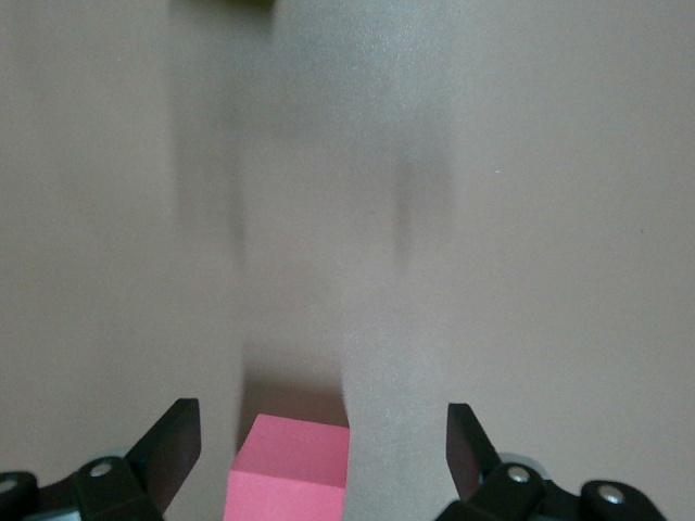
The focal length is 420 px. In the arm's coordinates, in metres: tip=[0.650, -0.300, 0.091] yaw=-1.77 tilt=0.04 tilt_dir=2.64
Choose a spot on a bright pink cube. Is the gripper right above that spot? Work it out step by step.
Bright pink cube: at (288, 474)
Spot straight below the gripper: (336, 346)
Error right in the image ~ -0.023 m
Error up in the image ~ -0.051 m
Image right, in the arm's axes = (cos(yaw), sin(yaw)) = (cos(-1.77), sin(-1.77)) = (-0.198, -0.980)
Image up, in the arm's axes = (-sin(yaw), cos(yaw)) = (0.980, -0.198)
Move = error right * image right + error up * image up = -0.023 * (-0.198, -0.980) + (-0.051) * (0.980, -0.198) = (-0.045, 0.033) m
New position = tip + move = (0.650, -0.300) + (-0.045, 0.033) = (0.605, -0.267) m
Length of the move = sqrt((-0.045)**2 + 0.033**2) = 0.056 m
Lined up (within 0.02 m)? 0.056 >= 0.02, so no
